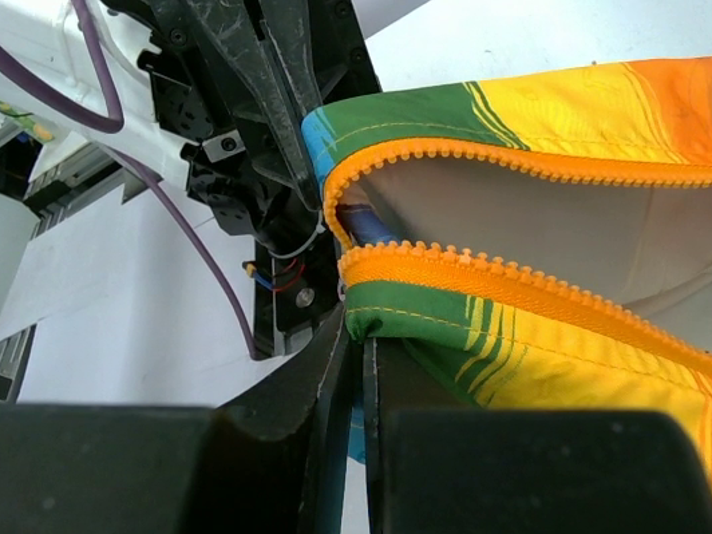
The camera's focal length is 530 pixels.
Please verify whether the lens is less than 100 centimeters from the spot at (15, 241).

no

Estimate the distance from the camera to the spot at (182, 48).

approx. 20.6 centimeters

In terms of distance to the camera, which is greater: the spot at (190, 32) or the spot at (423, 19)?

the spot at (423, 19)

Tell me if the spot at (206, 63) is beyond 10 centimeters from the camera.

yes

